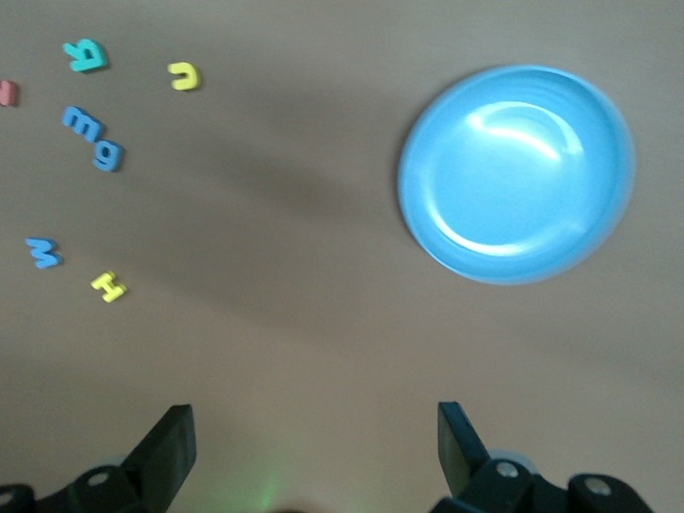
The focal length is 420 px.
**Question:** Any idea how wide the blue plate is? Report lengths in inches.
**Answer:** 7.9

